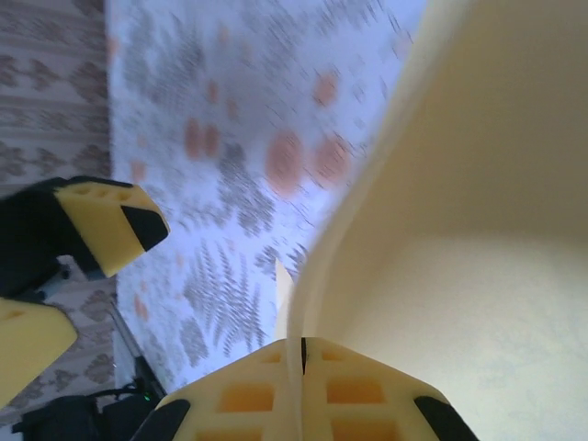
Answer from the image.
Operator: delta depth pixel x=330, y=47 vs pixel x=412, y=202 (inches)?
Robot: Approx. 1.3 inches.
Operator: Quick check: how far is pixel x=39, y=214 from pixel x=412, y=202 (inches)?
Robot: Approx. 7.8 inches.
Operator: Which of the two, pixel x=55, y=187 or pixel x=517, y=118, is further from the camera?
Robot: Pixel x=55, y=187.
Operator: How much distance separates the camera from pixel x=39, y=214 (inches)?
Robot: Approx. 7.8 inches.
Operator: Between pixel x=18, y=363 and pixel x=394, y=16, how much farther out is the latter (inches)?
Robot: Approx. 1.3 inches.
Operator: What's the length of the vector from pixel x=18, y=363 to pixel x=55, y=187 (inches)?
Robot: Approx. 4.4 inches.
Operator: Can you measure pixel x=394, y=16 to pixel x=330, y=47 (inches)?
Robot: Approx. 1.6 inches.
